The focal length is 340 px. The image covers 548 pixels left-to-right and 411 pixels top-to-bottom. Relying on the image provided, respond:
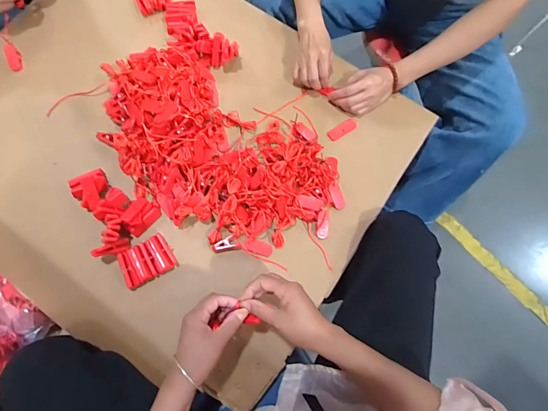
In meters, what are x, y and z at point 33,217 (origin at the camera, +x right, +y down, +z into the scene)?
(-0.422, 0.022, 0.564)

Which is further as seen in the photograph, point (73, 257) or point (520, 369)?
point (520, 369)

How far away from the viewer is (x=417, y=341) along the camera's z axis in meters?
0.539

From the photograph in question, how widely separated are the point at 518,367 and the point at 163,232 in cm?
107.1

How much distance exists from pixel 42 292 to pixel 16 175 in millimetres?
216

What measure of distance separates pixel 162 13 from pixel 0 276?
0.611 metres

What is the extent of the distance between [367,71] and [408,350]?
1.588 ft

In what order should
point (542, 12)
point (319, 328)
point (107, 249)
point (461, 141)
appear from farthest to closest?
point (542, 12)
point (461, 141)
point (107, 249)
point (319, 328)

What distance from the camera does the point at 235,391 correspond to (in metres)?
0.550

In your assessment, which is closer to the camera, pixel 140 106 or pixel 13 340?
pixel 140 106

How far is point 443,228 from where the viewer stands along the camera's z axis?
1106mm

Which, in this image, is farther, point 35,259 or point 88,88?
point 88,88

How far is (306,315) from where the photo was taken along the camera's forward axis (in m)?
0.441

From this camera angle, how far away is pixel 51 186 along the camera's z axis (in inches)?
23.06

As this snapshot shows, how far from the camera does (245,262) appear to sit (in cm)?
57.8

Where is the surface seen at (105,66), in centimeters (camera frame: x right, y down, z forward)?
(-32.2, -26.6, 62.7)

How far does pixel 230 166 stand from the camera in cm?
60.2

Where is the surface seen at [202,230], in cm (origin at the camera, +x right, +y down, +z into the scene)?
(-12.5, 4.4, 58.7)

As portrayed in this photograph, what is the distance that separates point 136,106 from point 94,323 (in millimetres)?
385

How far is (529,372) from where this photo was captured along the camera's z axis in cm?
103.7

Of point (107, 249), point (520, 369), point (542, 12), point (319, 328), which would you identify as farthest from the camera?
point (542, 12)

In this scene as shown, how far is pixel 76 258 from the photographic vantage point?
1.826 ft

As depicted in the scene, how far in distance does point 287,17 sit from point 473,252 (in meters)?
0.868
